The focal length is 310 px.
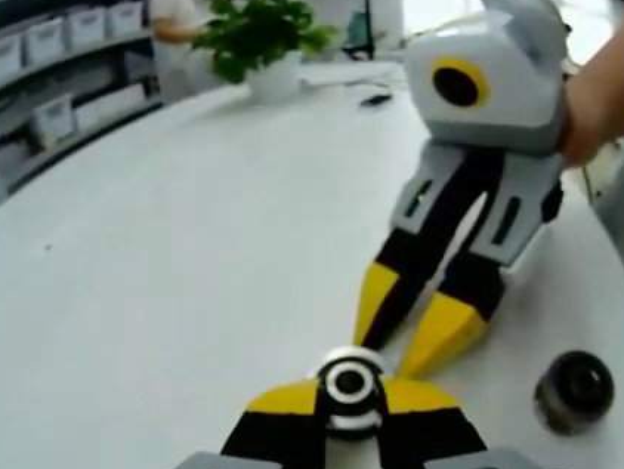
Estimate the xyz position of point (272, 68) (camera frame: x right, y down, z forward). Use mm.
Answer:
(-103, -398, 683)

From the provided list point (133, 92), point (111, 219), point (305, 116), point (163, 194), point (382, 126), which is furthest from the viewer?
point (133, 92)

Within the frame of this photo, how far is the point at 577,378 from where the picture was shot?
3.54 inches

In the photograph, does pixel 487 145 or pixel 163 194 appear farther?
pixel 163 194

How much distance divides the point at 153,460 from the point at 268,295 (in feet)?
0.409

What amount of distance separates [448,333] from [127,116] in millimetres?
2617

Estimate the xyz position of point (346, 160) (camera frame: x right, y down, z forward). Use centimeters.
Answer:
(4.0, -8.7, 36.3)

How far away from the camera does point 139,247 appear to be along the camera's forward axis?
26.3 cm

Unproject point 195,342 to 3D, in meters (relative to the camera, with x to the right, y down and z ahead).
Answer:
(-0.070, 0.064, 0.171)

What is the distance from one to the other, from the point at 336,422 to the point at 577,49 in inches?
200.05

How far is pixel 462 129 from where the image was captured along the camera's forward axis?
0.132 meters

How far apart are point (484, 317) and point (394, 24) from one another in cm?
482.3

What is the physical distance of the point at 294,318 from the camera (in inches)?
7.07

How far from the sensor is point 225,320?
18.4 cm

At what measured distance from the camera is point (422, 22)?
3540mm

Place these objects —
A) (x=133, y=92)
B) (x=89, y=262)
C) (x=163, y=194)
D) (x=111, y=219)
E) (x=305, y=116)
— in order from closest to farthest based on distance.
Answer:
(x=89, y=262) → (x=111, y=219) → (x=163, y=194) → (x=305, y=116) → (x=133, y=92)

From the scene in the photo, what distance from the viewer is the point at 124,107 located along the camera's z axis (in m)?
1.988

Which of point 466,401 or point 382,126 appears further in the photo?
point 382,126

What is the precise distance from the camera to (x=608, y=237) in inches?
7.45

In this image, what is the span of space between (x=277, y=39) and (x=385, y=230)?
0.608 metres

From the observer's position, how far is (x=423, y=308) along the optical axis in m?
0.172

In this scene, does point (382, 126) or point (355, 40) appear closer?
point (382, 126)

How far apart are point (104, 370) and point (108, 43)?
2.215 metres
